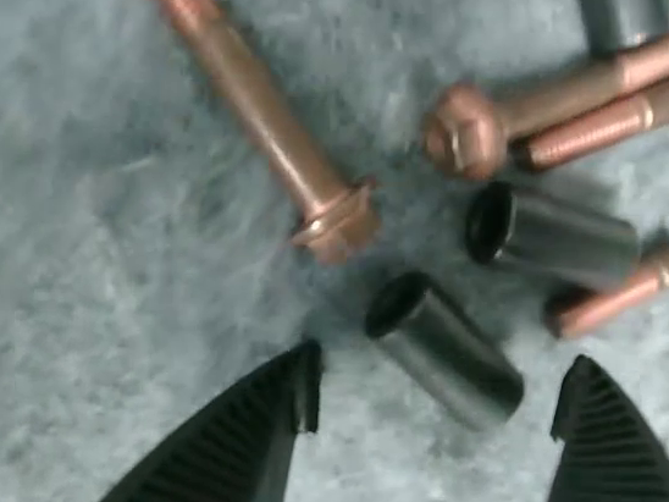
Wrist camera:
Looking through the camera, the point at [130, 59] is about 3.9 inches away.
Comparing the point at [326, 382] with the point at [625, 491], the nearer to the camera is the point at [625, 491].
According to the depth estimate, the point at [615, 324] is 5.6 inches from the camera.
